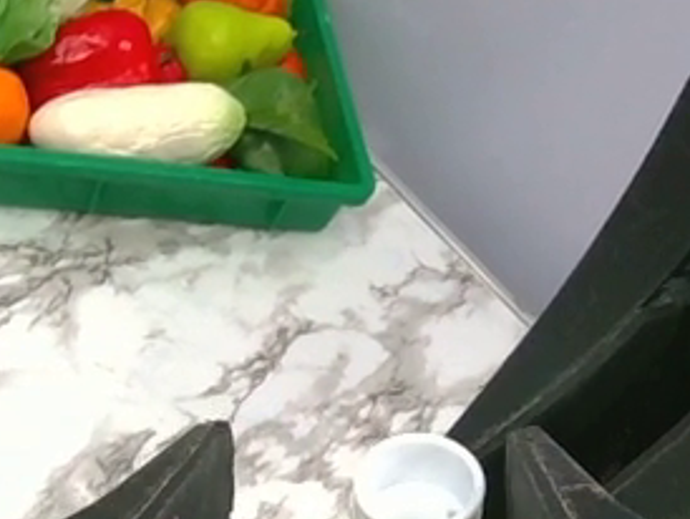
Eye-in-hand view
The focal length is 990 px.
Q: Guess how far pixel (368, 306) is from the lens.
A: 711 millimetres
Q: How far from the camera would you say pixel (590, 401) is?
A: 170 millimetres
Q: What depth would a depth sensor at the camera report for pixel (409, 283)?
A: 738 millimetres
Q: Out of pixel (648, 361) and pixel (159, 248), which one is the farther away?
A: Pixel (159, 248)
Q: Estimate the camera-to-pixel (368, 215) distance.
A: 765 millimetres
